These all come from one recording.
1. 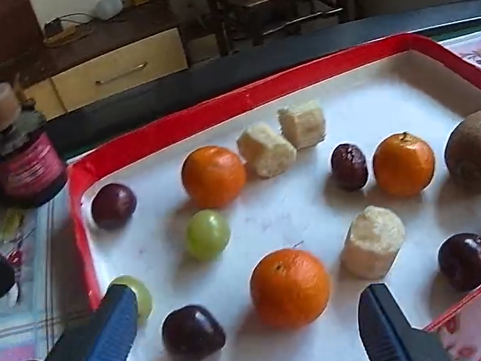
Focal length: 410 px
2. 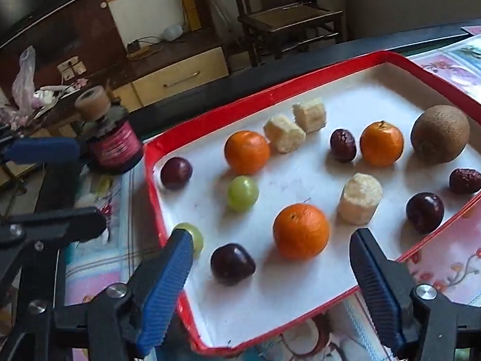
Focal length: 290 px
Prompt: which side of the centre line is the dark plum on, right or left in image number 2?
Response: right

